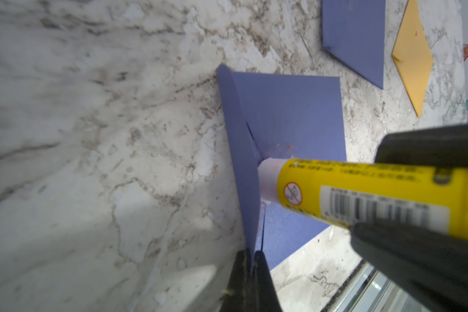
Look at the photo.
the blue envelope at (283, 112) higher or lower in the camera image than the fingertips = Higher
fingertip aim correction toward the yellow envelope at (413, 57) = Right 22.4 centimeters / up 9.6 centimeters
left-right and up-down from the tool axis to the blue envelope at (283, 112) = Right 2.3 centimeters / up 6.3 centimeters
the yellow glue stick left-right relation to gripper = Right
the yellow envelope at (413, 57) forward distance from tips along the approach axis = 20.4 centimeters
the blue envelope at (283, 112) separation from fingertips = 8.2 centimeters
